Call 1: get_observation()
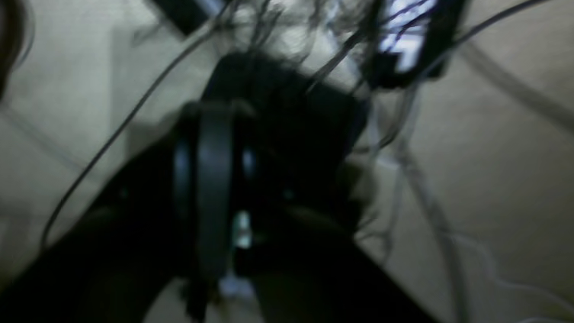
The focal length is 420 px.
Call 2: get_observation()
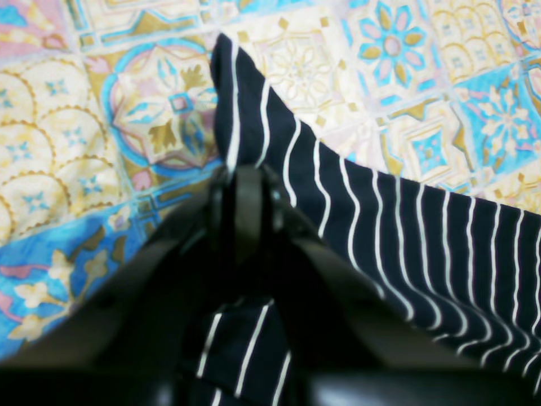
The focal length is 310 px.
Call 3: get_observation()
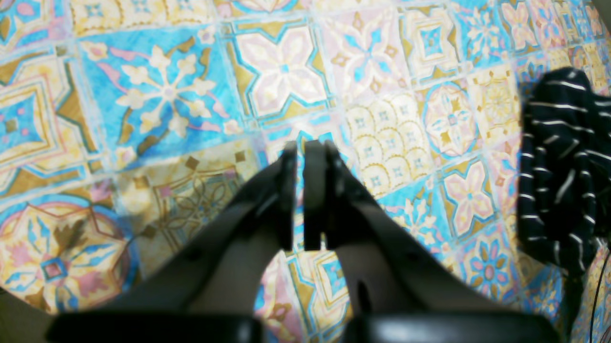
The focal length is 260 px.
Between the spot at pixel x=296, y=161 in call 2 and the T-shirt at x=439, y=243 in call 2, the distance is 126 mm.
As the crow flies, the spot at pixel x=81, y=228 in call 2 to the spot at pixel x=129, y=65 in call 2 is 102 mm.
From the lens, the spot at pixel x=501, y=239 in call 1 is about 671 mm away.
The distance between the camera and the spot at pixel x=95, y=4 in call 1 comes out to 619 mm.
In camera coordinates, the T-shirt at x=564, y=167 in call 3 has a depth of 344 mm.
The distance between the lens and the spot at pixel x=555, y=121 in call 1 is 571 mm.
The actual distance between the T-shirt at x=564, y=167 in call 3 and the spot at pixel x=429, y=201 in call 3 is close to 230 mm.
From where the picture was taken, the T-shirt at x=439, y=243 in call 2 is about 232 mm away.
